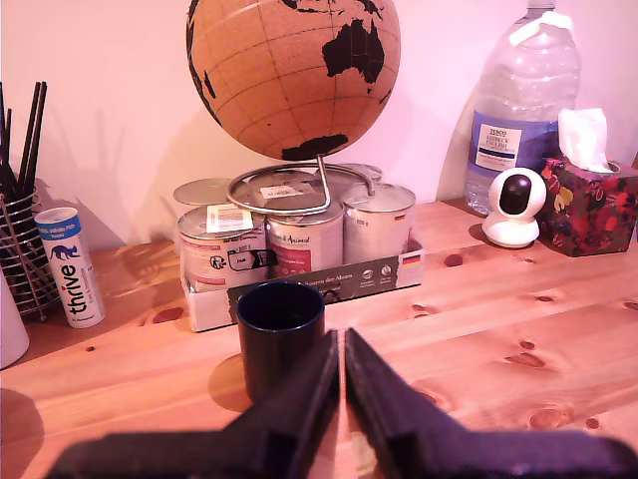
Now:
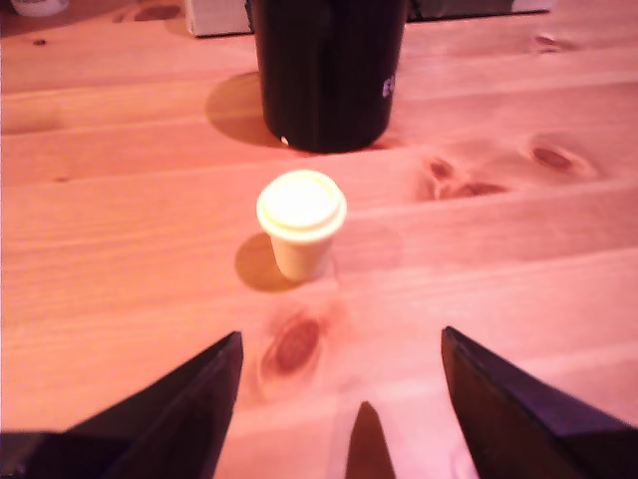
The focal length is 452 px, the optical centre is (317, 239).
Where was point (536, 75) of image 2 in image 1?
[411, 336]
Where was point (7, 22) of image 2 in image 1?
[64, 334]
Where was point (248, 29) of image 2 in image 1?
[232, 322]
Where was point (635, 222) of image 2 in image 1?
hidden
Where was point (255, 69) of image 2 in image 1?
[237, 352]
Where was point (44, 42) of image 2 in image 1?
[93, 348]
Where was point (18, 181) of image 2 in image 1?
hidden
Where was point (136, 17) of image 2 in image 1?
[153, 320]
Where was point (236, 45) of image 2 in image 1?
[225, 334]
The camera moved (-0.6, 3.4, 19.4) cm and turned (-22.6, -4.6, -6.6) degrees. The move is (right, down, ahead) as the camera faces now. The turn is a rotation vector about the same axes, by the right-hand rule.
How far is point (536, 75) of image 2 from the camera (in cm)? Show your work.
Match in image 1: (411, 336)
Lens distortion: small
With the camera's turn undone = (411, 336) rotated by (22.6, 4.6, 6.6) degrees = (447, 168)
Shift in y = 168 - 75 = 93 px
Pixels from centre = 168 - 239 = -71 px
Depth = (focal length * move down - pixels from centre * move ahead) / shift = (452 * 3.4 - (-71) * 19.4) / 93 = (1536.8 - (-1377.4)) / 93 = 2914.2 / 93 = 31.3 cm
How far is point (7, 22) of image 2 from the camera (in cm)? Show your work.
Match in image 1: (64, 334)
Lens distortion: small
With the camera's turn undone = (64, 334) rotated by (22.6, 4.6, 6.6) degrees = (109, 126)
Shift in y = 126 - 22 = 104 px
Pixels from centre = 126 - 239 = -113 px
Depth = (focal length * move down - pixels from centre * move ahead) / shift = (452 * 3.4 - (-113) * 19.4) / 104 = (1536.8 - (-2192.2)) / 104 = 3729 / 104 = 35.9 cm
